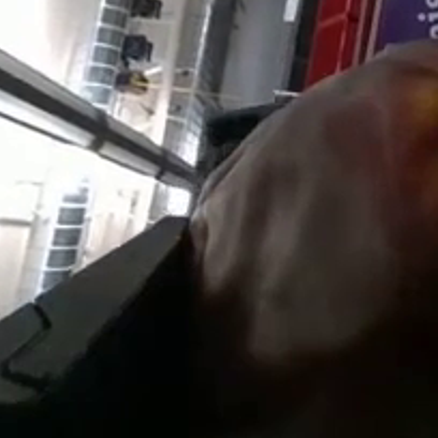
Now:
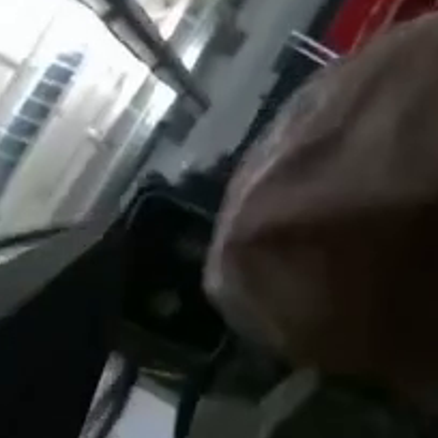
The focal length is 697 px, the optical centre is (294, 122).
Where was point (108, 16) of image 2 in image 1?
[95, 144]
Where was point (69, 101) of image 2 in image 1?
[92, 237]
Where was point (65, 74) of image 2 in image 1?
[78, 213]
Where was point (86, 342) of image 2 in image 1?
on the gripper
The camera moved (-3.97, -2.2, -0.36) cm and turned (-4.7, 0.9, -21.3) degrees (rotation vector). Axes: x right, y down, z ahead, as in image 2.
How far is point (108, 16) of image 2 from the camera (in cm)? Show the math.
Match in image 1: (95, 144)
Lens distortion: small
With the camera's turn undone = (95, 144) rotated by (4.7, -0.9, 21.3) degrees = (99, 11)
Parallax in x = 99 - 108 = -9 px, too small to triangulate
Depth ≈ 308.1 cm
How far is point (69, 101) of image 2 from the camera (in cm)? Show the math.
Match in image 1: (92, 237)
Lens distortion: small
With the camera's turn undone = (92, 237) rotated by (4.7, -0.9, 21.3) degrees = (64, 98)
Parallax in x = 64 - 69 = -5 px, too small to triangulate
Depth ≈ 401.2 cm
